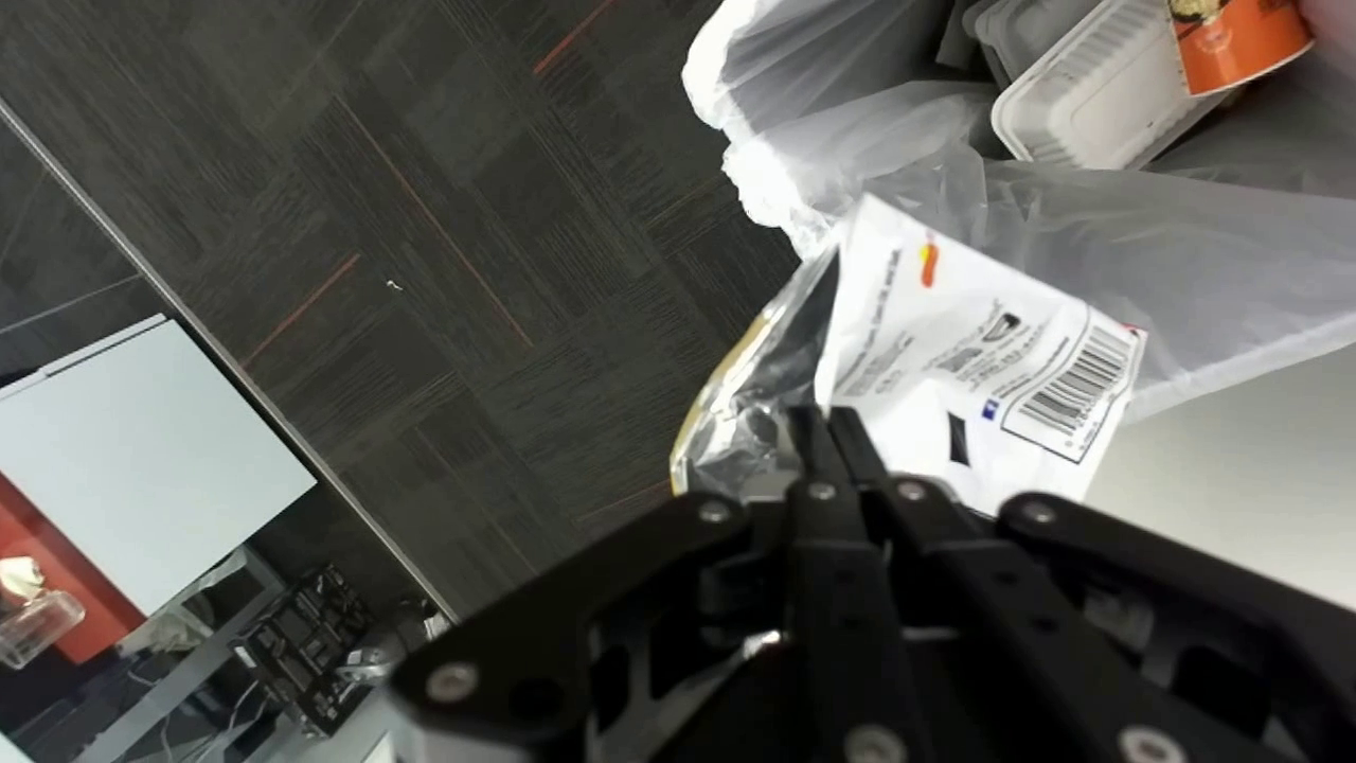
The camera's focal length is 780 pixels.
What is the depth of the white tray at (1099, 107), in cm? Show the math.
Actual span ~ 14.5 cm
Edge pixels: (1059, 42), (1154, 155)
Span in the image = sqrt((1154 - 1059)**2 + (155 - 42)**2) = 148 px
Distance from the camera = focal length * actual span / span in the image = 780 * 14.5 / 148 = 76.4 cm
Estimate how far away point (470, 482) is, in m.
2.054
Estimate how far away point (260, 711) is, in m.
2.701
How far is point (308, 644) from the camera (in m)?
2.417
